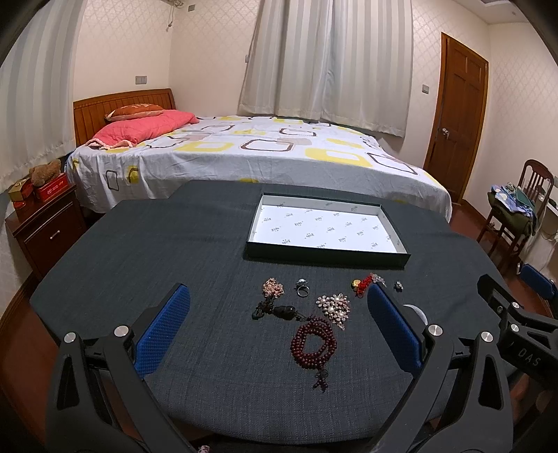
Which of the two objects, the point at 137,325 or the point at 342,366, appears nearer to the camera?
the point at 137,325

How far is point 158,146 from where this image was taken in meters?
0.86

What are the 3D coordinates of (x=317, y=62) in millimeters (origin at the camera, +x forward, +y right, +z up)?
(1513, 346, 1470)

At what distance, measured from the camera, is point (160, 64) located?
1.50 m

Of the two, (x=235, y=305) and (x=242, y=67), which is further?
(x=242, y=67)

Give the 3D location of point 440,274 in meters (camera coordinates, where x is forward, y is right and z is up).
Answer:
(0.371, 0.360, -0.109)

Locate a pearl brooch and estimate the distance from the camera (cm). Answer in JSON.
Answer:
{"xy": [333, 304], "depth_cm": 30.4}

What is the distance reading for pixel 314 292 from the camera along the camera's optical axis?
33.3 centimetres

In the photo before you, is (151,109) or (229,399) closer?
(229,399)

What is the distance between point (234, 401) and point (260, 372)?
0.167 ft

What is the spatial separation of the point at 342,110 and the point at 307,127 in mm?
526

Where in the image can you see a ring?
(302,288)

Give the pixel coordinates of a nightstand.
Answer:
(45, 223)

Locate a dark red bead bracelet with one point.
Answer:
[314, 343]

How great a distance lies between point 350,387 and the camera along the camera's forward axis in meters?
0.20

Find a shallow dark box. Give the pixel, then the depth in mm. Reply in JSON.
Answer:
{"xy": [326, 256], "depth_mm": 381}

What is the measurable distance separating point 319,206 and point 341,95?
5.433ft

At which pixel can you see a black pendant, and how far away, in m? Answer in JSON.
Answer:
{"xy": [279, 309], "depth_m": 0.293}

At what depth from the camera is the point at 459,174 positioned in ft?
6.20

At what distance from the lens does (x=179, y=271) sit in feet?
1.13

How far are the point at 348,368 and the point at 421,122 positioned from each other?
2.40 meters

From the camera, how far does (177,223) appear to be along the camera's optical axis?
46.6 centimetres

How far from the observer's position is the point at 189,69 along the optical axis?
1681 mm
